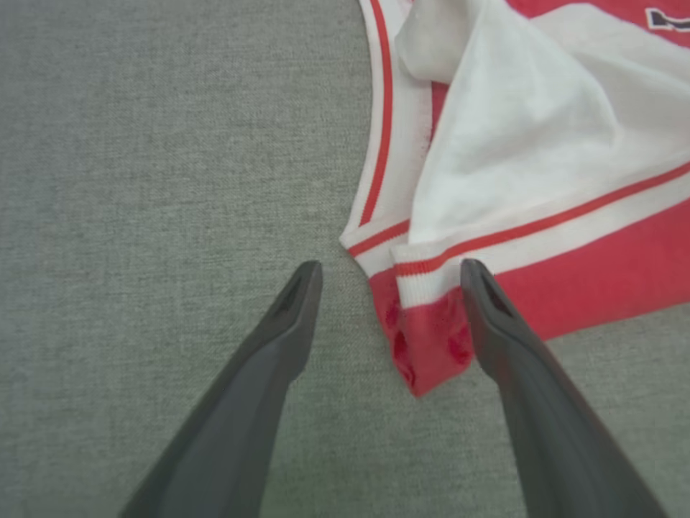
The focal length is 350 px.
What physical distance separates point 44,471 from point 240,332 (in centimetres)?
7.2

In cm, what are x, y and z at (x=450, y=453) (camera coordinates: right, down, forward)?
(3.3, 6.1, 10.9)

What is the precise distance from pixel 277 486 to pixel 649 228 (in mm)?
146

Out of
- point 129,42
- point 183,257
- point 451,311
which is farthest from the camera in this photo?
point 129,42

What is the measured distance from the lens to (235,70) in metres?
0.137

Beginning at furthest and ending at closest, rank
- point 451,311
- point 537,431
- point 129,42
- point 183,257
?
point 129,42
point 183,257
point 451,311
point 537,431

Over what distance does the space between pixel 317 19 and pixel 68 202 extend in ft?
0.384

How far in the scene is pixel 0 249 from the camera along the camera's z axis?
4.89 inches

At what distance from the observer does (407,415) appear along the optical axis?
0.111m

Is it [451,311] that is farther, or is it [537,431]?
[451,311]

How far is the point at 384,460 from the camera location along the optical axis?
109 mm

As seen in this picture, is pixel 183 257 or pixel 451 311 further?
pixel 183 257

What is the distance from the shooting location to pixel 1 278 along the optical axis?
122 millimetres

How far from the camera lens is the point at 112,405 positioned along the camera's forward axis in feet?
0.373

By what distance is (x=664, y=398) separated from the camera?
0.109m

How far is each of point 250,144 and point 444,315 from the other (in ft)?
0.296

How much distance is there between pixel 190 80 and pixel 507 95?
115 mm

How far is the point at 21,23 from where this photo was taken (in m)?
0.148

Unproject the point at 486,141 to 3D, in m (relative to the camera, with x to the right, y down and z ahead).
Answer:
(0.042, -0.035, 0.100)

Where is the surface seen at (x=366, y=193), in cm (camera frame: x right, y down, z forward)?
(0.8, -2.3, 12.3)

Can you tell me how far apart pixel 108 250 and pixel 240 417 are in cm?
8.9

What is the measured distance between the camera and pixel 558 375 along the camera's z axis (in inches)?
2.53
